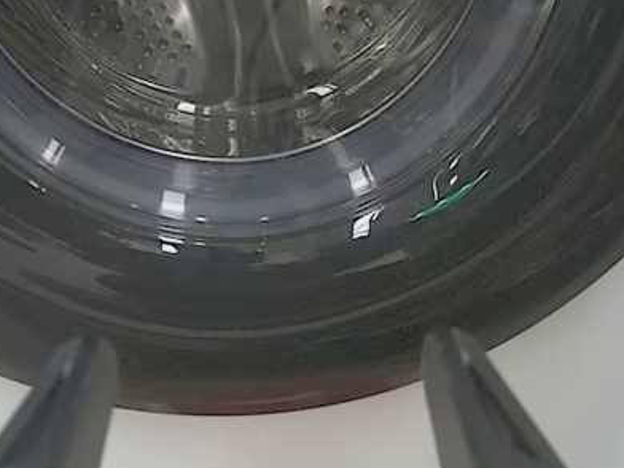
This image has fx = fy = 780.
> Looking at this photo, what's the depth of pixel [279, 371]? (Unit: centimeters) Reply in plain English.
The distance from the camera to pixel [279, 371] comes out to 39.0 cm.
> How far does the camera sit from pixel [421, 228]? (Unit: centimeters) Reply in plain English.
The distance from the camera to pixel [421, 228] comes out to 38.6 cm.
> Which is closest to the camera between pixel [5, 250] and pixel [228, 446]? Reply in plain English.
Of pixel [5, 250] and pixel [228, 446], the camera is closer to pixel [5, 250].
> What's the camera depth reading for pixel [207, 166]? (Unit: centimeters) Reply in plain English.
From the lens, pixel [207, 166] is about 38.8 cm away.
